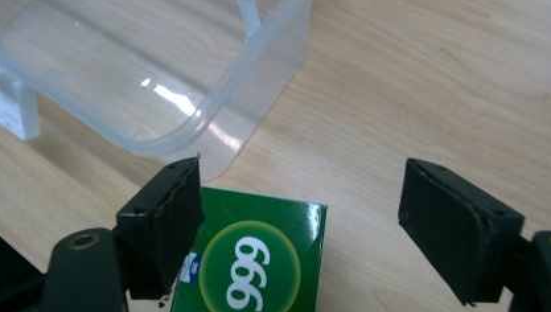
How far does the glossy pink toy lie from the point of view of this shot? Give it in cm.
glossy pink toy not found
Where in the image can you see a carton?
(251, 257)
